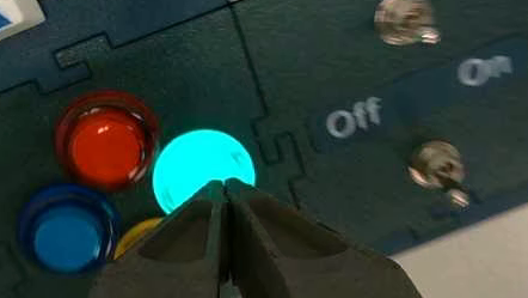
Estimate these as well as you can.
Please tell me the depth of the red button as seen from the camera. About 15.2 cm.
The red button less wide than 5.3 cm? Yep.
